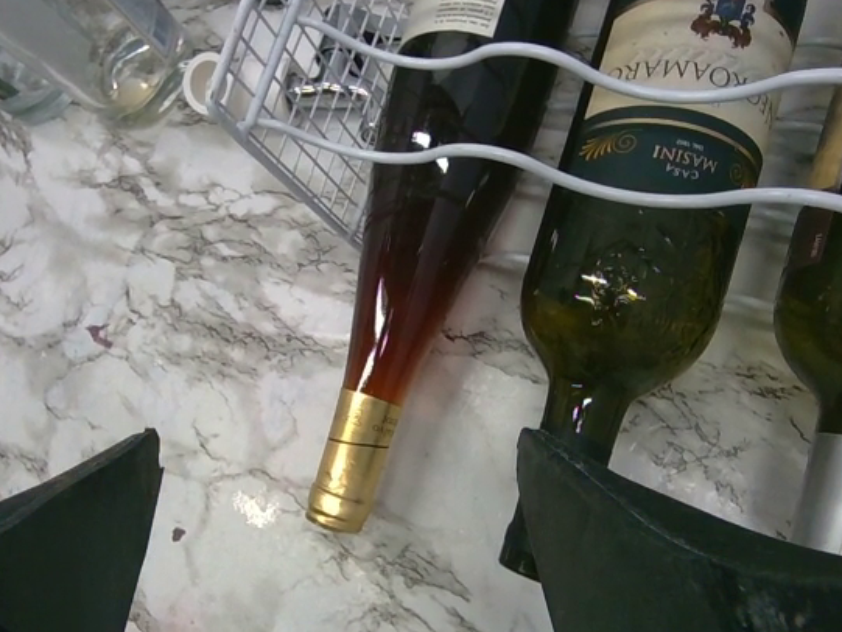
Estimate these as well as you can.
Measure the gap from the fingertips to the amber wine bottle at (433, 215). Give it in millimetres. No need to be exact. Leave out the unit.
145
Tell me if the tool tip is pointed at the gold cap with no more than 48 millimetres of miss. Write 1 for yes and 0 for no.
0
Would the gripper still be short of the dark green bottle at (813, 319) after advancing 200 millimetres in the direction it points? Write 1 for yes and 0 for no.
0
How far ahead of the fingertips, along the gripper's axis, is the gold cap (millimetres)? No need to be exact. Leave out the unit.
61
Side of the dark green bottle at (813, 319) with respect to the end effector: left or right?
right
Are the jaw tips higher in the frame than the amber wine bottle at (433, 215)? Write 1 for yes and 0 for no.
0
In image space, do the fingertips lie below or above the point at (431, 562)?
above
